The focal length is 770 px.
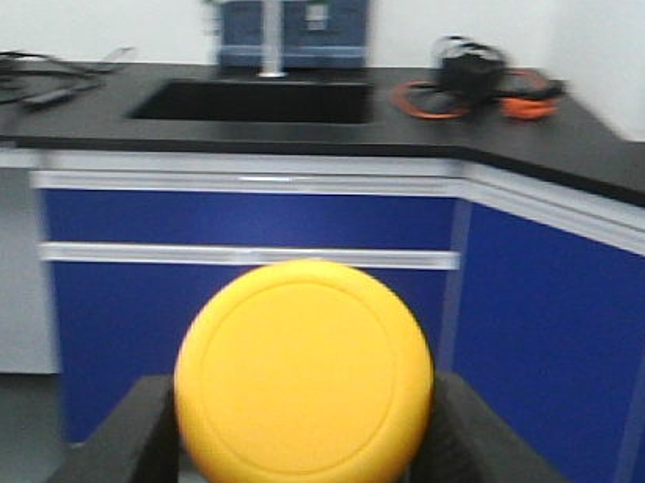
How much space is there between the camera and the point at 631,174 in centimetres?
121.3

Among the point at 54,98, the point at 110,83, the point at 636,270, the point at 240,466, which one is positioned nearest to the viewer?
the point at 240,466

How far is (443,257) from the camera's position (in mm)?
1462

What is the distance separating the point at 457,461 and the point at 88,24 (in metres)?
2.110

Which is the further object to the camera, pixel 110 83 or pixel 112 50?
pixel 112 50

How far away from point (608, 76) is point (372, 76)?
0.584 m

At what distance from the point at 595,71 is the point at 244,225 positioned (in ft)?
2.560

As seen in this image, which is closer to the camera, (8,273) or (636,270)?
(636,270)

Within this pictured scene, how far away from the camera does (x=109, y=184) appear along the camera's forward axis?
1.429m

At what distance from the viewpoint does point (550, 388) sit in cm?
137.8

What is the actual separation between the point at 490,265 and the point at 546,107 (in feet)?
1.190

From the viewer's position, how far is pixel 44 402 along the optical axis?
193.4cm

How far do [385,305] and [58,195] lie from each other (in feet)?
4.657

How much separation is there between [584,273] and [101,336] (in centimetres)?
92.9

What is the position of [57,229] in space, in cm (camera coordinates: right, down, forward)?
(-50.6, -2.3, 147.1)

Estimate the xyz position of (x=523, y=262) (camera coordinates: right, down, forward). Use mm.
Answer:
(343, 36, 1345)

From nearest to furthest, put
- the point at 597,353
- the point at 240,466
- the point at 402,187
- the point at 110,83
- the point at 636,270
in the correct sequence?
the point at 240,466 < the point at 636,270 < the point at 597,353 < the point at 402,187 < the point at 110,83

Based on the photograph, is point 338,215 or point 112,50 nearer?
point 338,215

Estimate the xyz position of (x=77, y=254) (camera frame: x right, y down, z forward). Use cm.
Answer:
(-47.3, 2.6, 149.0)

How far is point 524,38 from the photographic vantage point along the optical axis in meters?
1.997

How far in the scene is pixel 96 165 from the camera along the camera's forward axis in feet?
4.637

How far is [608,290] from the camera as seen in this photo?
1.231 metres

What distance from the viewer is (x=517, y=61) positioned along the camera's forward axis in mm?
2018
